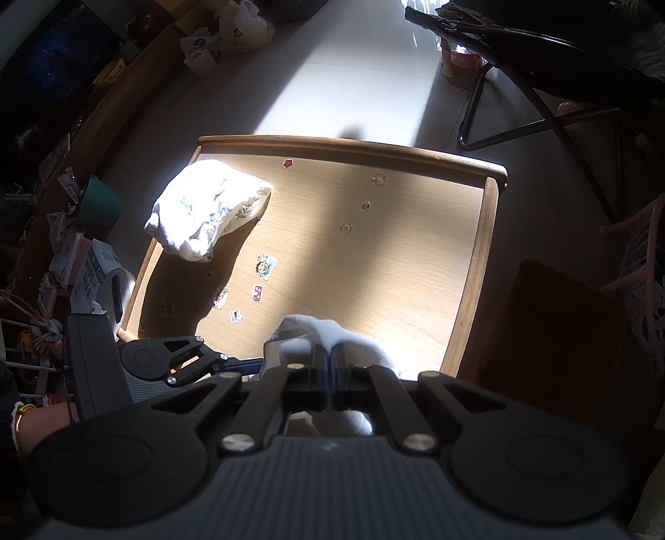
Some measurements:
[request] Give the depth of the black metal folding chair at pixel (540,83) relative to the camera.
[reply] 38.1 centimeters or so.
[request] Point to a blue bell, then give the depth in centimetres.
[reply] I'd need a view that shows the blue bell, and this one doesn't.
